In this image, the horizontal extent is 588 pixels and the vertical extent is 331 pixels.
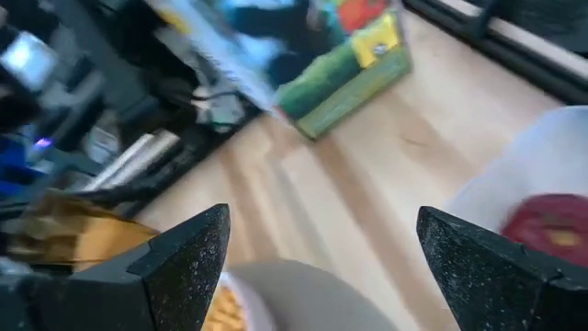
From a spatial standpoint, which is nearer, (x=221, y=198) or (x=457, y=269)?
(x=457, y=269)

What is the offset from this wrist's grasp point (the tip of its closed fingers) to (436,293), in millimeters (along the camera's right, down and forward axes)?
(116, 95, 161)

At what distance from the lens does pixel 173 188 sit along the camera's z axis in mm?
521

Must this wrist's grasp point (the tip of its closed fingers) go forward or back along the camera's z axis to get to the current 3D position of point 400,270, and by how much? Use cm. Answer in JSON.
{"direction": "forward", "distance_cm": 18.4}

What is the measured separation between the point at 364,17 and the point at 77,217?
0.42 meters

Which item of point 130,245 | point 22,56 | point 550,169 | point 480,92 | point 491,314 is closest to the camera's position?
point 491,314

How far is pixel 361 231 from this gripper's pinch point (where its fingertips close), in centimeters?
23.3

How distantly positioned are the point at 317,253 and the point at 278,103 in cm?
17.9

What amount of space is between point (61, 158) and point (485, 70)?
3.053 feet

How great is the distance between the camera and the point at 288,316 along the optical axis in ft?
1.07

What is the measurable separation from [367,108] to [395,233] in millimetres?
171

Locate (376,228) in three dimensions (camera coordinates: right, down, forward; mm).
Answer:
(85, 64, 322)

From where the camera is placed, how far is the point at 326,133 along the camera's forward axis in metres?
0.41

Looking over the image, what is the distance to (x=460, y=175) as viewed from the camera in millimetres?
303

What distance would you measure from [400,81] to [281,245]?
26.0 cm

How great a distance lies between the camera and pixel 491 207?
27.4 cm

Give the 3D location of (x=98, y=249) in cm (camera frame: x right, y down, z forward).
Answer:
(-26.9, 10.9, 39.8)

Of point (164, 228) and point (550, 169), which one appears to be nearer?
point (550, 169)

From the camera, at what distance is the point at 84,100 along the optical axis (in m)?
0.73

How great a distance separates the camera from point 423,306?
0.889 ft

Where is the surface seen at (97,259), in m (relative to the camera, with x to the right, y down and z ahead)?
(-0.272, 0.123, 0.401)

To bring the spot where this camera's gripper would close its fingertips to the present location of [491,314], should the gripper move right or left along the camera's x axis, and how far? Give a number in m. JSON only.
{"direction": "right", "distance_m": 0.037}

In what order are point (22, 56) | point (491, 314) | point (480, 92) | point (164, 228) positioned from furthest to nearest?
1. point (22, 56)
2. point (164, 228)
3. point (480, 92)
4. point (491, 314)

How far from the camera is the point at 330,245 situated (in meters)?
0.34

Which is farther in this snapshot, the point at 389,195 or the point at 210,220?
the point at 389,195

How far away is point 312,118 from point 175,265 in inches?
12.93

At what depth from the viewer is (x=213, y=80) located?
0.51 m
